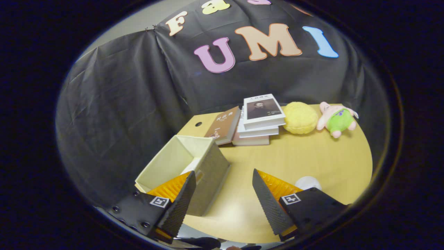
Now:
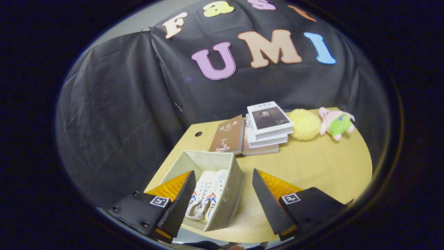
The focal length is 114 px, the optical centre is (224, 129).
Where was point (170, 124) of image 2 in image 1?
[174, 115]
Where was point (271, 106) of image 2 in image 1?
[267, 98]
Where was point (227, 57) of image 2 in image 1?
[227, 51]
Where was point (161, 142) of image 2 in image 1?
[164, 131]
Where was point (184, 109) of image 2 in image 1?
[188, 101]
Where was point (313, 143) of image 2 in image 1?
[309, 138]
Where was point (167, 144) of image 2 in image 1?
[170, 133]
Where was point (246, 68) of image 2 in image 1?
[245, 61]
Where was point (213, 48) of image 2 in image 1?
[213, 43]
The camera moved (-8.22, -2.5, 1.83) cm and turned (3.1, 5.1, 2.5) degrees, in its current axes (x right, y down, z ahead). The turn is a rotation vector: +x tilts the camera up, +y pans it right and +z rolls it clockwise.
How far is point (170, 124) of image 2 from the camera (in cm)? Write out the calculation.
In image 1: (174, 115)
Lens distortion: too large to triangulate
Depth ≈ 93.1 cm
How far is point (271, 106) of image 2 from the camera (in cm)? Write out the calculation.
In image 1: (267, 98)
Lens distortion: too large to triangulate
Depth ≈ 57.5 cm
